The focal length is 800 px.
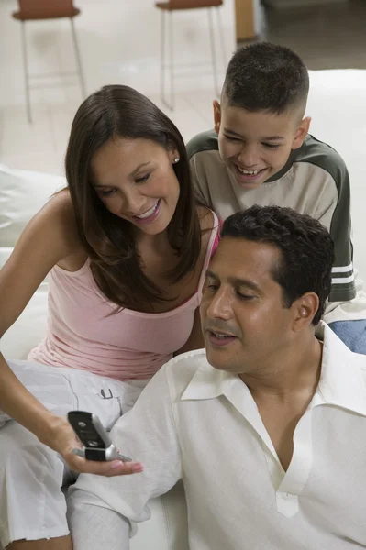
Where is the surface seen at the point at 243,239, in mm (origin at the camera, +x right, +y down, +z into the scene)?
(113, -66, 1498)

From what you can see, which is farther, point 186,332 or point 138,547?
point 186,332

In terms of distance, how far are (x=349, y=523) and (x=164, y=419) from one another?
396 mm

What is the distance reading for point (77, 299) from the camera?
73.0 inches

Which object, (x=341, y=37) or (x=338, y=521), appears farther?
(x=341, y=37)

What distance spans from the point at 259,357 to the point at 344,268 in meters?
0.68

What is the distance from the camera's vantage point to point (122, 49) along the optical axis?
6184 mm

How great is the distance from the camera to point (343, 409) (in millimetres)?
1488

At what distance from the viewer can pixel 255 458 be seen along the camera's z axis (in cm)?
151

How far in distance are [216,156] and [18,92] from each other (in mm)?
4497

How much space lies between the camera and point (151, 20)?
20.1 ft

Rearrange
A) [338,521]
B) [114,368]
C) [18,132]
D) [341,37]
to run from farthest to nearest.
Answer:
[341,37] → [18,132] → [114,368] → [338,521]

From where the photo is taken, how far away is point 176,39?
6137 millimetres

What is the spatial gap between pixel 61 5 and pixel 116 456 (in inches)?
179

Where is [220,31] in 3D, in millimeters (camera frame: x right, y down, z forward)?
(285, -1843, 6074)

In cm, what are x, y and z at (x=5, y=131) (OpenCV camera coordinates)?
(-124, -101, 564)

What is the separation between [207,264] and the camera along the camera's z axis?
1900mm

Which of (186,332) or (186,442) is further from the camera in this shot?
(186,332)

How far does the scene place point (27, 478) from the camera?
59.5 inches

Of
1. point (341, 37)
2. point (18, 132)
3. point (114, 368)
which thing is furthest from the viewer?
point (341, 37)

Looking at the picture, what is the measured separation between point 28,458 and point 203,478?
13.2 inches

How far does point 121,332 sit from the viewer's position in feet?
6.17

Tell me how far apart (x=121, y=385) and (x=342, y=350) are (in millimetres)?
544
